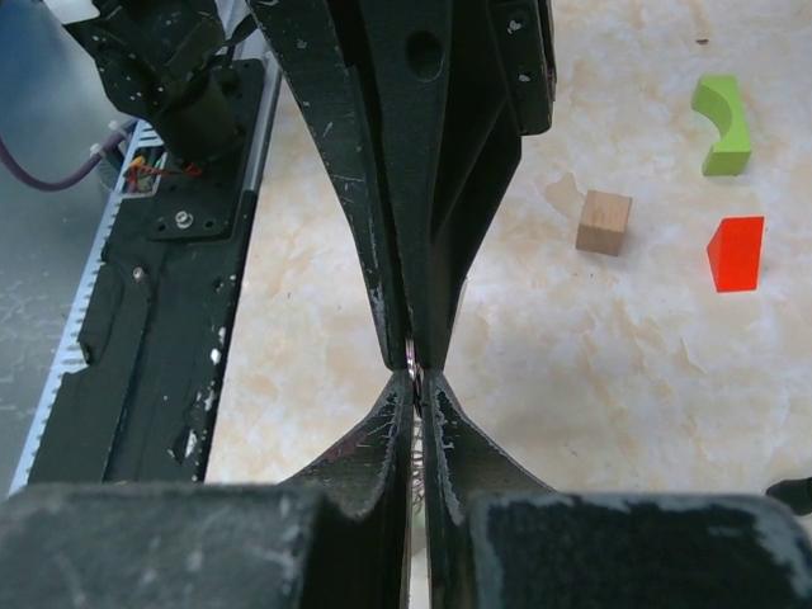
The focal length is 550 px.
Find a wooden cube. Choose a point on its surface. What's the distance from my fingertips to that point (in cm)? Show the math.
Where the fingertips would meet: at (420, 384), depth ≈ 14.9 cm
Wooden cube: at (604, 222), depth ≈ 36.0 cm
Ahead = object depth - fingertip depth = 36.0 - 14.9 = 21.1 cm
Right of the fingertips ≈ 11.5 cm
Down from the fingertips ≈ -7.7 cm
Total distance = √(ahead² + right² + down²) = √(21.1² + 11.5² + (-7.7)²) = 25.2 cm
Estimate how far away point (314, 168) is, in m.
0.455
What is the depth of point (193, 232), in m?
0.427
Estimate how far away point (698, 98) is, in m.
0.423
